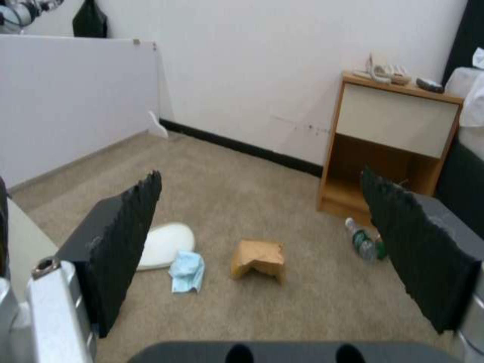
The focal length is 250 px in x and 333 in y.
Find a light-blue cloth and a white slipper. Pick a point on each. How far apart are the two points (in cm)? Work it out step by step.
Light-blue cloth: pixel (187, 269), depth ≈ 69.1 cm
White slipper: pixel (166, 244), depth ≈ 75.1 cm
Difference across the image ≈ 9.0 cm
Depth difference = 75.1 - 69.1 = 6.0 cm
Straight-line distance = √(difference across the image² + depth difference²) = √(9.0² + 6.0²) = 10.8 cm
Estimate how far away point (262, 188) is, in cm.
116.7
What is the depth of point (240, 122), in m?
1.43
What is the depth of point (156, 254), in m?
0.72
